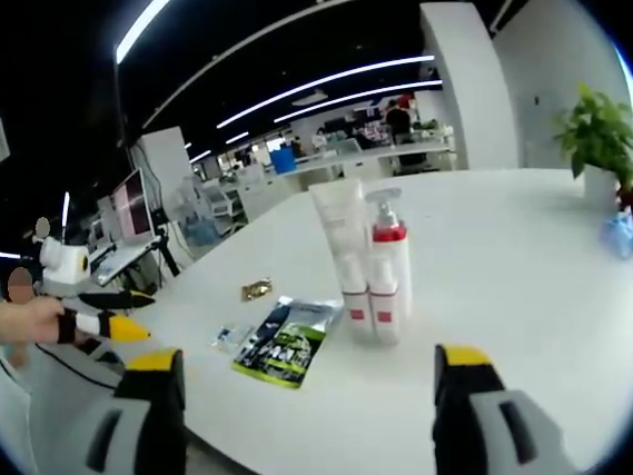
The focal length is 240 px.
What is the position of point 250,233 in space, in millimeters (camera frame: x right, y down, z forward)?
(-246, -18, 851)

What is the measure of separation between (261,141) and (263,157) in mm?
417

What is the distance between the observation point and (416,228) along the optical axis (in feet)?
1.700

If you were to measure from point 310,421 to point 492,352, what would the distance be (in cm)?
21.2

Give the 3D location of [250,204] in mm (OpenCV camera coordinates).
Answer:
(-901, -465, 3103)

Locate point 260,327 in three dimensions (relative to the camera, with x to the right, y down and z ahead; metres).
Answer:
(-0.087, 0.142, 0.340)

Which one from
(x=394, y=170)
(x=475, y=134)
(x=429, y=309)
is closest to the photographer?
(x=429, y=309)

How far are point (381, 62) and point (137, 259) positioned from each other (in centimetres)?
496.3

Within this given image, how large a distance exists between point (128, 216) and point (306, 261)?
2.375 ft

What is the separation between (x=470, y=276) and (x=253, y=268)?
47.5 centimetres

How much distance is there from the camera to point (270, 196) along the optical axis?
9.731ft

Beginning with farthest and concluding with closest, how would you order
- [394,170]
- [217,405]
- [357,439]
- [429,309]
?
[394,170], [429,309], [217,405], [357,439]

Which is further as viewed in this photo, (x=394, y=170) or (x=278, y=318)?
(x=394, y=170)

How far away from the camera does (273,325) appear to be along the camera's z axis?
33.8 centimetres

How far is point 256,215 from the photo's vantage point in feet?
10.341

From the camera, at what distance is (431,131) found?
4.284 m

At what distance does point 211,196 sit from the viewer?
3530 millimetres

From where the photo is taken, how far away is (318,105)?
5.235 m

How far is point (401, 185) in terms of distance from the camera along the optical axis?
0.930m

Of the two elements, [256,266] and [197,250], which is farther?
[197,250]

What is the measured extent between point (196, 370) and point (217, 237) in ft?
11.837

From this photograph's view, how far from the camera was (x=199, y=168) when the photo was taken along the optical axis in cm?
516.7

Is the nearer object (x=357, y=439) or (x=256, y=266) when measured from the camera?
(x=357, y=439)
